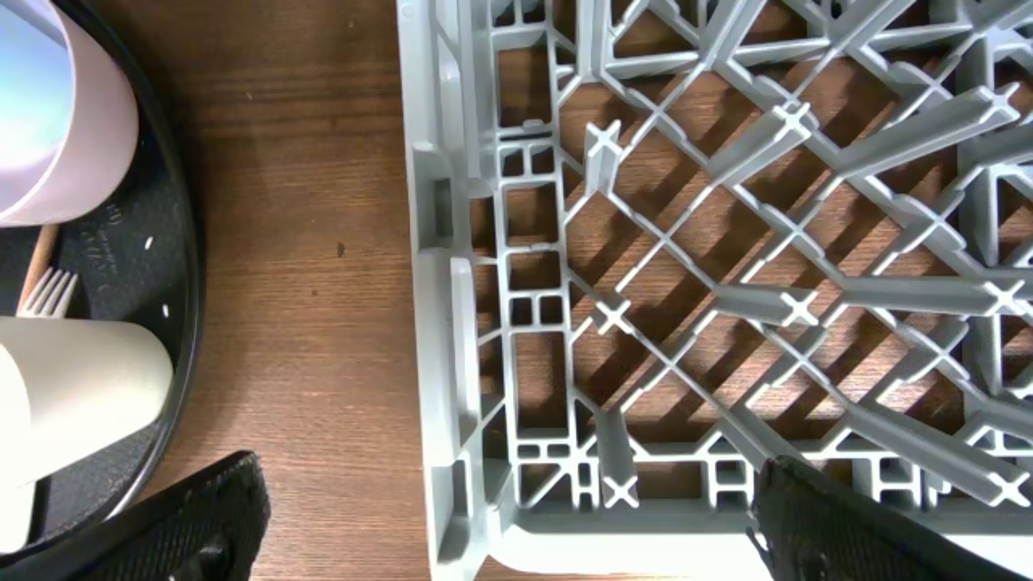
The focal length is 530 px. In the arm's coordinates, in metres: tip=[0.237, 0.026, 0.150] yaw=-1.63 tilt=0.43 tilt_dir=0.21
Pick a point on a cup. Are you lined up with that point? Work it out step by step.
Cup: pixel (84, 368)
Where the gripper would land: (554, 358)
Offset right in the picture ≈ -0.199 m
Offset up in the picture ≈ -0.001 m
Picture right, in the arm's axes = (cos(yaw), sin(yaw)) = (cos(-1.63), sin(-1.63)) = (-0.059, -0.998)
Picture up, in the arm's axes = (-sin(yaw), cos(yaw)) = (0.998, -0.059)
Move = offset right × picture right + offset up × picture up = -0.199 × (-0.059, -0.998) + (-0.001) × (0.998, -0.059) = (0.011, 0.199) m
New position = tip + move = (0.237, 0.026) + (0.011, 0.199) = (0.248, 0.225) m
Distance to move = √(0.011² + 0.199²) = 0.199 m
Lined up (within 0.02 m)? 0.199 ≥ 0.02, so no
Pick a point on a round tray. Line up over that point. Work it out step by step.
Round tray: pixel (131, 249)
Where the gripper would land: (554, 358)
Offset right in the picture ≈ -0.229 m
Offset up in the picture ≈ 0.055 m
Picture right, in the arm's axes = (cos(yaw), sin(yaw)) = (cos(-1.63), sin(-1.63)) = (-0.059, -0.998)
Picture up, in the arm's axes = (-sin(yaw), cos(yaw)) = (0.998, -0.059)
Move = offset right × picture right + offset up × picture up = -0.229 × (-0.059, -0.998) + 0.055 × (0.998, -0.059) = (0.068, 0.225) m
New position = tip + move = (0.237, 0.026) + (0.068, 0.225) = (0.305, 0.251) m
Distance to move = √(0.068² + 0.225²) = 0.235 m
Lined up already (within 0.02 m)? 0.235 ≥ 0.02, so no
